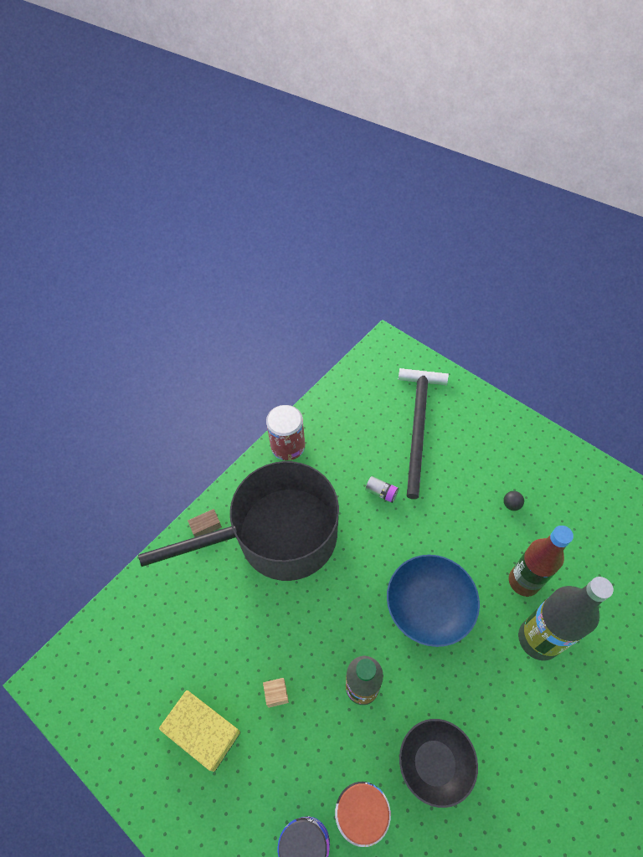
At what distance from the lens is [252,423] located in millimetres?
2288

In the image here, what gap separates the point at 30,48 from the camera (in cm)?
378.7

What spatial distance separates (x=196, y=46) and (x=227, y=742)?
12.603 ft

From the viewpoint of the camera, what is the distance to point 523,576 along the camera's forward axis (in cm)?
107.3

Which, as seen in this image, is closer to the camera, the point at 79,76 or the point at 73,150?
the point at 73,150

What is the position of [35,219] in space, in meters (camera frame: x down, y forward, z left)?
(-1.007, 2.931, 1.378)

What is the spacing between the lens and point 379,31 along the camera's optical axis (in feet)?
9.51

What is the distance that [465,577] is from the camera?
1.11 metres

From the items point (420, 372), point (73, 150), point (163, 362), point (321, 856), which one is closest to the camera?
point (321, 856)

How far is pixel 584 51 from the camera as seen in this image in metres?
2.48

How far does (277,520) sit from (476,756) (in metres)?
0.54

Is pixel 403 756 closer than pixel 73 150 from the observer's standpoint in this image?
Yes

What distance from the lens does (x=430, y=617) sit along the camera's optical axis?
1112 mm

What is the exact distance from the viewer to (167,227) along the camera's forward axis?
9.453 ft

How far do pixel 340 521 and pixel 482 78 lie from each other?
2.49 m

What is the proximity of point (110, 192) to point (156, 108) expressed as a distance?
0.74 meters

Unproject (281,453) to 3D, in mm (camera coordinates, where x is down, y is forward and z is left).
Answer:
(51, 1266, 83)
